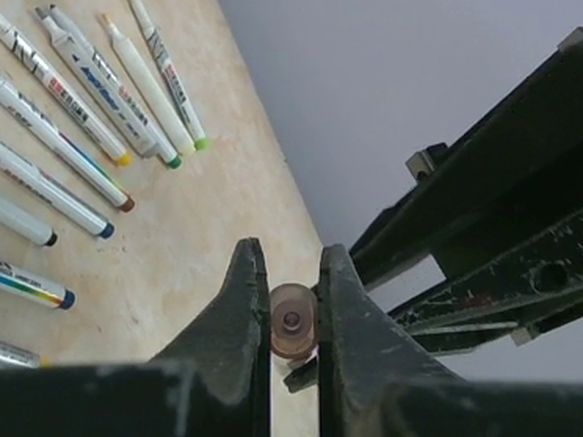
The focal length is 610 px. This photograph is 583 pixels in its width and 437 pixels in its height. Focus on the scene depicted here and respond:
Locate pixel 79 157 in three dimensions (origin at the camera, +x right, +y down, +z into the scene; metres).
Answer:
(-0.112, -0.032, 0.322)

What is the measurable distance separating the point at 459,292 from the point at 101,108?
0.892ft

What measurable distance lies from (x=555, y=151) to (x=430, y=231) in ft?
0.13

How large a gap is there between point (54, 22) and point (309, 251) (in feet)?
1.20

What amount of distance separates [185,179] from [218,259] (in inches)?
2.46

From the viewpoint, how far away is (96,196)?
0.34 metres

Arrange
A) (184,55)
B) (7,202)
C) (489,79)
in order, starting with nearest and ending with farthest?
(7,202) → (184,55) → (489,79)

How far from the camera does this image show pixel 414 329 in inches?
7.01

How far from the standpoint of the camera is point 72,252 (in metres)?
0.31

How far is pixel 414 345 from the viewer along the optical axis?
86 mm

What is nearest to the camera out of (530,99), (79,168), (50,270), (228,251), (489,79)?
(530,99)

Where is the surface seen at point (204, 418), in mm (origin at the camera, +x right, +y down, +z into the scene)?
(-6, 13, 40)

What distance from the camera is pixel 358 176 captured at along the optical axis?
27.92 inches

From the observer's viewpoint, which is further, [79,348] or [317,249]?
[317,249]

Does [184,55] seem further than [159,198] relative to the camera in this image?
Yes

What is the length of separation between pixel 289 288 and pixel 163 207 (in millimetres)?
301

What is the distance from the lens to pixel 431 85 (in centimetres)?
66.4

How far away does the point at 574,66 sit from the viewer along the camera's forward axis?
0.16 meters

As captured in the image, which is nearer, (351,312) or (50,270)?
(351,312)

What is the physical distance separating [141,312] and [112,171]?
8.5 cm

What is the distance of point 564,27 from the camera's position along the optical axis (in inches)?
24.27

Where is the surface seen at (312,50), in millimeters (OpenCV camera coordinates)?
(24, -190, 683)

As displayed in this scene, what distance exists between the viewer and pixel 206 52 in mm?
559
